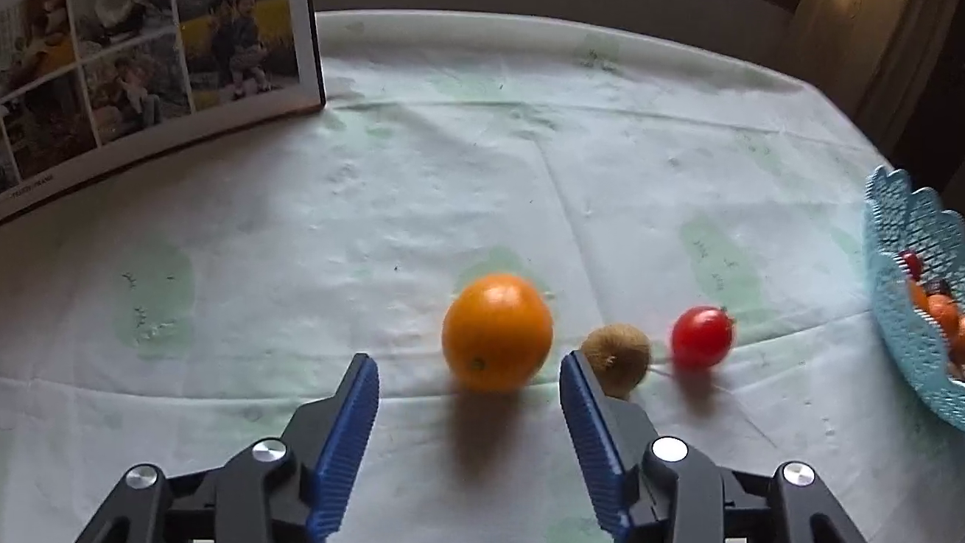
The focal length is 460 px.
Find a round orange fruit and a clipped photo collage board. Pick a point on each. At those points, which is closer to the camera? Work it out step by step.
Round orange fruit: pixel (498, 332), depth: about 13.4 cm
Clipped photo collage board: pixel (113, 56), depth: about 17.9 cm
Compare the depths: 13.4 < 17.9
Closer to the camera: round orange fruit
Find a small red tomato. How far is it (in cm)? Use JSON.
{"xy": [703, 337], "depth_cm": 15.7}
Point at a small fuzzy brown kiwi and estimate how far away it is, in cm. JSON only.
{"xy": [616, 356], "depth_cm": 14.6}
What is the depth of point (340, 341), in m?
0.16
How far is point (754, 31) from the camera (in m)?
0.65
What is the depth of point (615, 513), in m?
0.07
